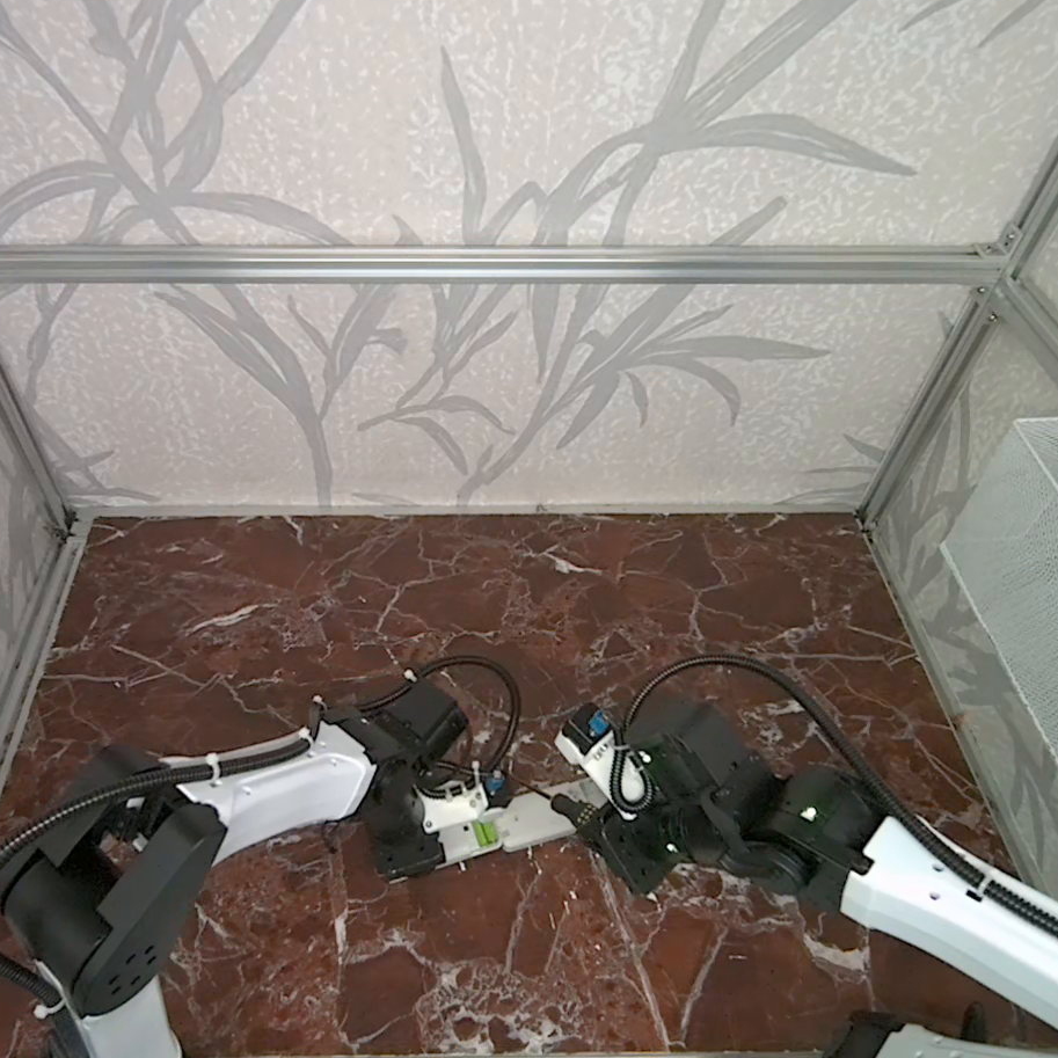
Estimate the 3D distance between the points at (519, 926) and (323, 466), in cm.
68.2
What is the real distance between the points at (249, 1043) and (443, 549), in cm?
66.1
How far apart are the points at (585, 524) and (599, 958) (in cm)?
60.8
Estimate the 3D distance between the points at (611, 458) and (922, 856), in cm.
80.3
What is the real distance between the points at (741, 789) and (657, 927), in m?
0.351
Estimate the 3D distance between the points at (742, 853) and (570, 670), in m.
0.522
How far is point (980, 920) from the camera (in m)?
0.476
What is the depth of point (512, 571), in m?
1.182
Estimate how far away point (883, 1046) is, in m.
0.658
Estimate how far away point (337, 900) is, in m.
0.889
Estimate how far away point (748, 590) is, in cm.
116.8
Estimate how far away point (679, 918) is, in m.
0.881
